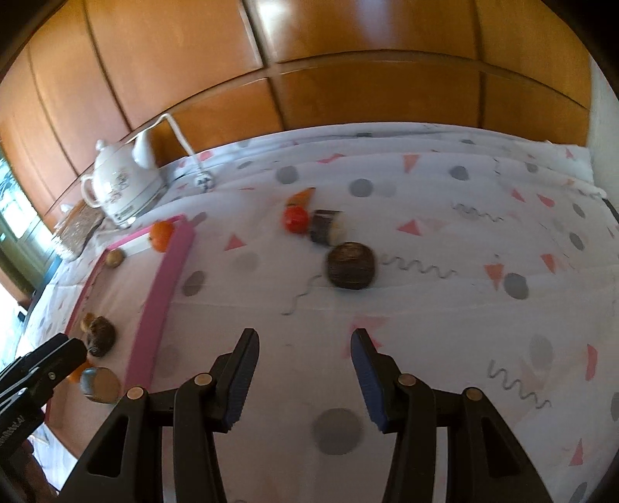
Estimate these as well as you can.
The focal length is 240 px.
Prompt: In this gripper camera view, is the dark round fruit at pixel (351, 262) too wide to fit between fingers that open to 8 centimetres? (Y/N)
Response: N

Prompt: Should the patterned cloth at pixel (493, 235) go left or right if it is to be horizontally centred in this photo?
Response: left

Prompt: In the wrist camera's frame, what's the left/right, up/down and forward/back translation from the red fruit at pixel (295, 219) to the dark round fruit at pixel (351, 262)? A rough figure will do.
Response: right: 4 centimetres, down: 4 centimetres, back: 5 centimetres

